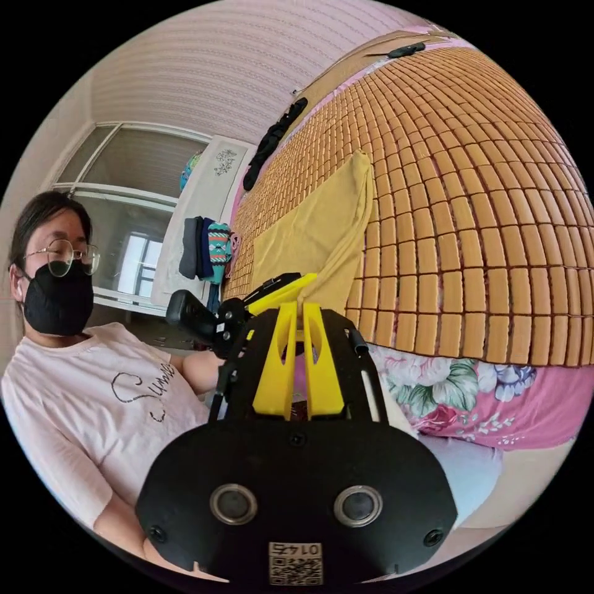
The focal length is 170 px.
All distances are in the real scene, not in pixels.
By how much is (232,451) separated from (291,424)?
20 mm

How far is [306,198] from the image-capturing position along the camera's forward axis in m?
0.349

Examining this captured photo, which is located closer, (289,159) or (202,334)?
(202,334)

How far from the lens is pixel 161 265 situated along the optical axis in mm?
1109

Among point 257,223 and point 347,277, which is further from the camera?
point 257,223

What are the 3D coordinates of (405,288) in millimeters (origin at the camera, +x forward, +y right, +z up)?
(162, 116, 15)

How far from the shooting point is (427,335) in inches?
5.33

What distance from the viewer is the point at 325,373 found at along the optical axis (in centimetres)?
7.0

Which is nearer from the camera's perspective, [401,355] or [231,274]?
[401,355]

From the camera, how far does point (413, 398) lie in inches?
5.37

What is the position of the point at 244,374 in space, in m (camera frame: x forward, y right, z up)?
(0.070, -0.022, -0.031)

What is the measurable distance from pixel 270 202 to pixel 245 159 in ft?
4.530

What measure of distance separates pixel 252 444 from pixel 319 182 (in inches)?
17.35

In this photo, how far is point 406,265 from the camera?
6.41 inches

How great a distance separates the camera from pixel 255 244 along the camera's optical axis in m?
0.558

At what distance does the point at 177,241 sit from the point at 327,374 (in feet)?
5.054

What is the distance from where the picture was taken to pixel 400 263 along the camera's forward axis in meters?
0.169

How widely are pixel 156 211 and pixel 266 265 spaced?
5.079ft

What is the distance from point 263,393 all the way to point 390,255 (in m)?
0.193

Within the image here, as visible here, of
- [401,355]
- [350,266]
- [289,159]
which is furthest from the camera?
[289,159]

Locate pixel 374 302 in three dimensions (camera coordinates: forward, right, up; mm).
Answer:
(192, 92, 0)

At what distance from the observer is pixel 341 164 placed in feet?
0.909

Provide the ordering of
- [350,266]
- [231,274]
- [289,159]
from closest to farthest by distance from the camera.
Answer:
[350,266]
[289,159]
[231,274]
